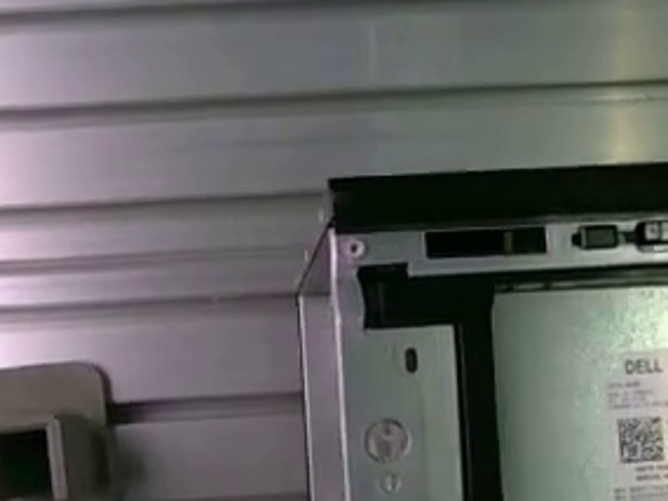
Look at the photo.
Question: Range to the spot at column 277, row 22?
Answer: Roughly 38.5 cm from the viewpoint.

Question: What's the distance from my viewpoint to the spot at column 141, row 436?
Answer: 35.5 cm or so.

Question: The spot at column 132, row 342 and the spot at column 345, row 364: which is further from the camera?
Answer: The spot at column 132, row 342 is further away.

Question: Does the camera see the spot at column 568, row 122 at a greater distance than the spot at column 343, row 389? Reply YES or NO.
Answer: YES

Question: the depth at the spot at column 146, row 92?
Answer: I'd estimate 37.5 cm.

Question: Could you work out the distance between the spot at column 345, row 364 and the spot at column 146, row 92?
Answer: Roughly 21.3 cm in a straight line.

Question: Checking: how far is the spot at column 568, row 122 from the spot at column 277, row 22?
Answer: About 12.4 cm apart.

